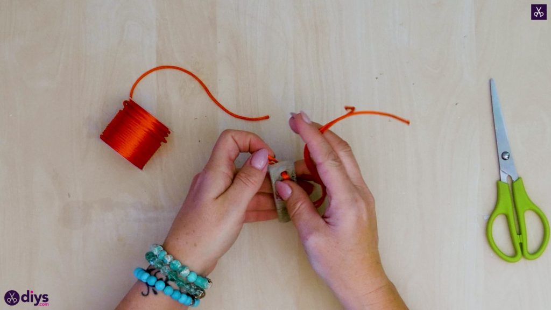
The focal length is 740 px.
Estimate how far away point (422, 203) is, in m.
0.797
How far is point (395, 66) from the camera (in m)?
0.813
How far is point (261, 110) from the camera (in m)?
0.808
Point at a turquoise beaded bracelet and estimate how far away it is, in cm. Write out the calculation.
Location: (164, 287)
Endpoints: (134, 270), (197, 305)
Size in pixels = √((197 − 134)² + (305 − 270)²) = 72 px
True size ≈ 7.0 cm
Depth = focal length × true size ÷ size in pixels = 740 × 7.0 ÷ 72 = 71.9 cm
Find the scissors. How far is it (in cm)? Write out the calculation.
Location: (515, 195)
Endpoints: (491, 79), (522, 256)
Size in pixels = √((522 − 491)² + (256 − 79)²) = 180 px
True size ≈ 19.2 cm
Depth = focal length × true size ÷ size in pixels = 740 × 19.2 ÷ 180 = 78.9 cm
